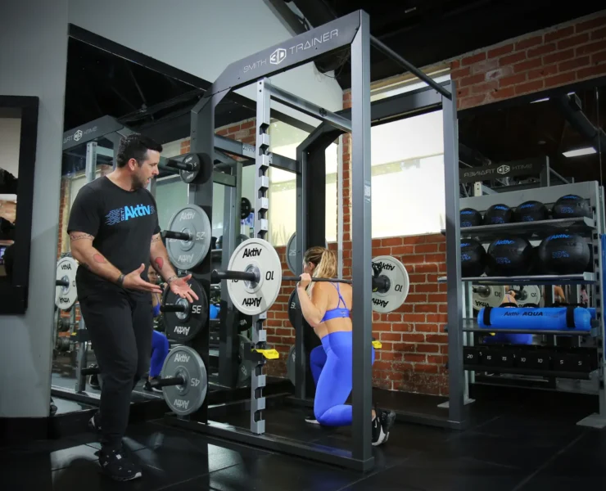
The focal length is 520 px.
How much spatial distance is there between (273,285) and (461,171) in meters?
3.22

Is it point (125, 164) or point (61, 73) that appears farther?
point (61, 73)

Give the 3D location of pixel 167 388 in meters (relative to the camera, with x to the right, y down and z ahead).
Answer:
(-0.89, 0.94, 3.40)

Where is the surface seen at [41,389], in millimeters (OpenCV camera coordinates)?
(-1563, 864, 3092)

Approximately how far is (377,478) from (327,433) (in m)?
0.90

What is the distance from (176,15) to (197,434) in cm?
313

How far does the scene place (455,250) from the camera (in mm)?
3451

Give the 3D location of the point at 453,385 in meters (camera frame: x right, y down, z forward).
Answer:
(0.98, 0.91, 3.36)

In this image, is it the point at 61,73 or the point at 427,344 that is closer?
the point at 61,73

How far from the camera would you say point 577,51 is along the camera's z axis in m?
4.06

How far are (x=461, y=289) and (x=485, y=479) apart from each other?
1.40 meters

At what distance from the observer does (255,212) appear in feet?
9.80

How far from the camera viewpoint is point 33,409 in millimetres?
3070

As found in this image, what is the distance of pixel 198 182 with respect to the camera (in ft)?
11.6

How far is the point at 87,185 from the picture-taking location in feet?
8.11

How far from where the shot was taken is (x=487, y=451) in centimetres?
281

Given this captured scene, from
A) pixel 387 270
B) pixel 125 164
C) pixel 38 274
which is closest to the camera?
pixel 125 164

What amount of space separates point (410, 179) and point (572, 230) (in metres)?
1.47

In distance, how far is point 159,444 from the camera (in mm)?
2959

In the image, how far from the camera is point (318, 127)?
4.23 meters

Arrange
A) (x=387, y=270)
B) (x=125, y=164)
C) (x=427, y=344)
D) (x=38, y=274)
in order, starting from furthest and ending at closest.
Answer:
(x=427, y=344), (x=387, y=270), (x=38, y=274), (x=125, y=164)

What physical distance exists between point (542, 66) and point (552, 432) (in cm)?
284

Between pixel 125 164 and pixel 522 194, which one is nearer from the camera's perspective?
pixel 125 164
